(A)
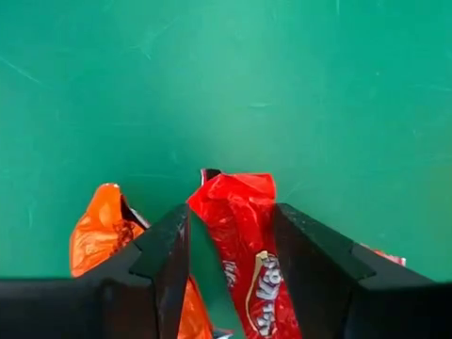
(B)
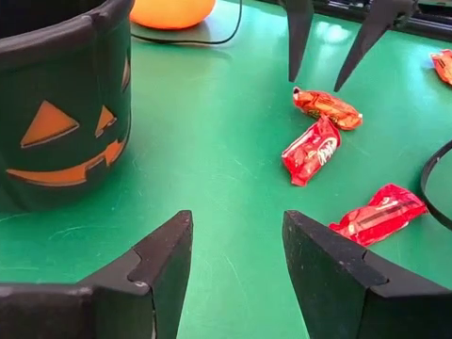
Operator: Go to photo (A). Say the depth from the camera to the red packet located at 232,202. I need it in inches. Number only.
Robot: 4.4
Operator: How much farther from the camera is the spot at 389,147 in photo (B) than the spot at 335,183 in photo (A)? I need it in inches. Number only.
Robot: 7.3
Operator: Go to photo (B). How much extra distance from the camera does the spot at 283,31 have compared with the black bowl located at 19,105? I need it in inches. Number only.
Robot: 13.5
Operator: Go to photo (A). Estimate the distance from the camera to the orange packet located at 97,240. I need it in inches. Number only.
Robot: 4.1
